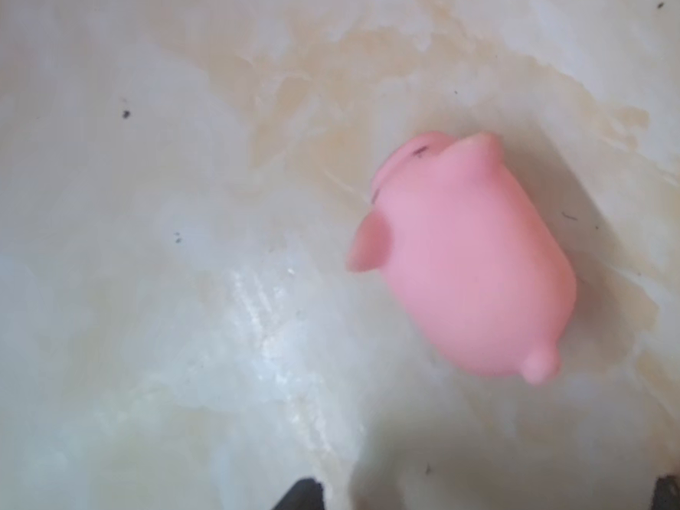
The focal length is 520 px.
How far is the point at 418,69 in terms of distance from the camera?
115mm

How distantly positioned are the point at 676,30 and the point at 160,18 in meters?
0.124

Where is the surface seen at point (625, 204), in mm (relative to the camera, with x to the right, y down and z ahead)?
(59, -10, 95)

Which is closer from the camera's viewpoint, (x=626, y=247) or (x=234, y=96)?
(x=626, y=247)

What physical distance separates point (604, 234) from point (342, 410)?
2.61 inches

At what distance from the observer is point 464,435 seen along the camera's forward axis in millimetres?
106

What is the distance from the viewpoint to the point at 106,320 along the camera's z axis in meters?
0.142

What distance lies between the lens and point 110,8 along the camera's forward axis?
5.83 inches

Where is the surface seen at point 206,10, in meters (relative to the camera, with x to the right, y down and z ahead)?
(-0.031, -0.057, 0.137)

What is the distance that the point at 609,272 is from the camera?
0.096m

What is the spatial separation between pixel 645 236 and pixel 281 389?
0.085m

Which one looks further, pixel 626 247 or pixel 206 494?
pixel 206 494

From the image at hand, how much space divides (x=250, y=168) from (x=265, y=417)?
0.053 metres

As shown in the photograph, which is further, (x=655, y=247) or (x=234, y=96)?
(x=234, y=96)

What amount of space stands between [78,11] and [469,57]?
0.103 meters

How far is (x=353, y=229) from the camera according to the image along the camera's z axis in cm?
11.9

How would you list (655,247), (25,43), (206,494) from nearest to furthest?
(655,247) → (206,494) → (25,43)

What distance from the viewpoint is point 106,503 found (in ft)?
0.452

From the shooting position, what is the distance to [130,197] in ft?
0.465

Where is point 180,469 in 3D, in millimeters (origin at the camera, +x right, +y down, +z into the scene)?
(-32, 44, 131)

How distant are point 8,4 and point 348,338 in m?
0.125

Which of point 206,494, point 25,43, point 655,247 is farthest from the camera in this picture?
point 25,43

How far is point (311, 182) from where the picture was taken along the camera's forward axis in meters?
0.123
